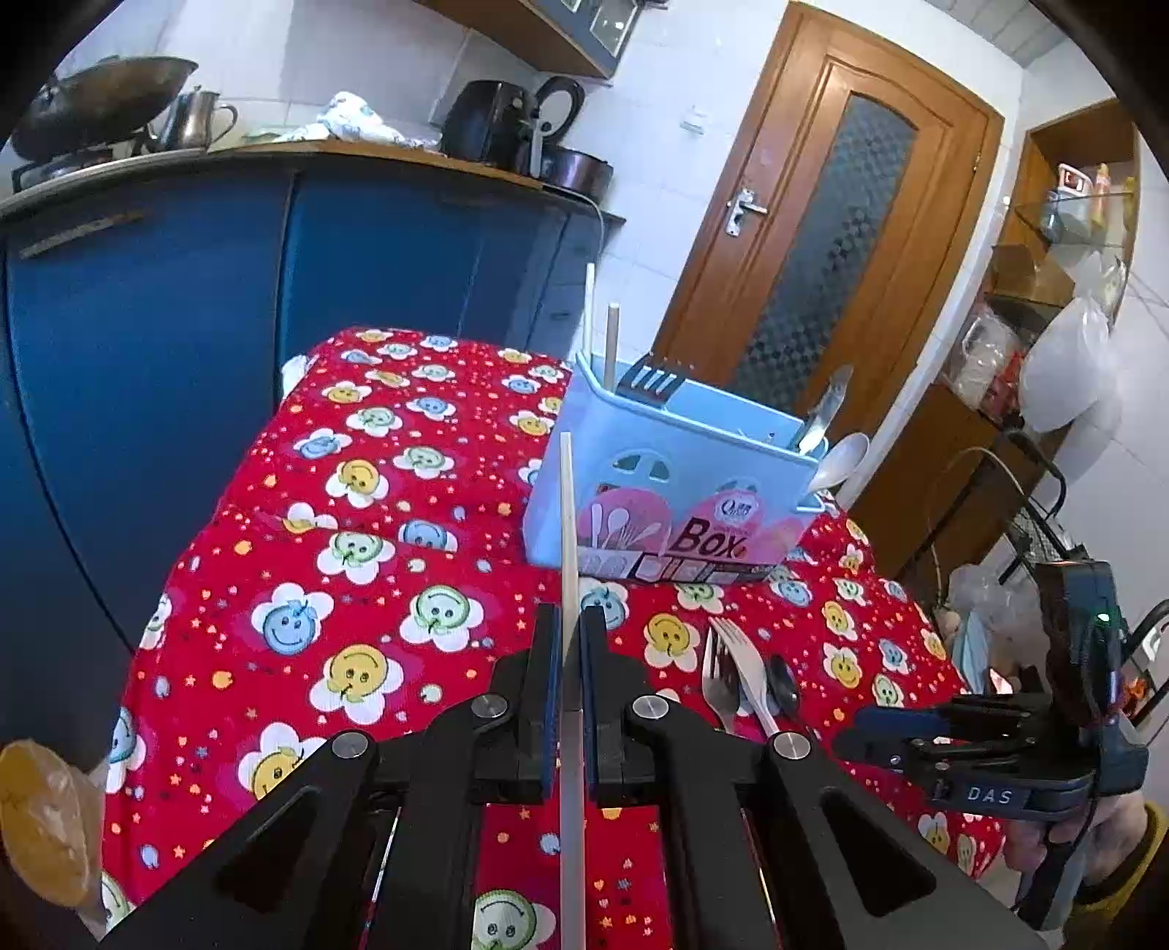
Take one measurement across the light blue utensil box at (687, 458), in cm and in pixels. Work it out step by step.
Actual span ≈ 12.6 cm
Edges: (657, 581), (705, 385)
Apparent span = √((705 − 657)² + (581 − 385)²) = 202 px
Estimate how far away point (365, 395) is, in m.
0.328
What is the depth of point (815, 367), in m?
1.341
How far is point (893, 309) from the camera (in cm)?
112.5
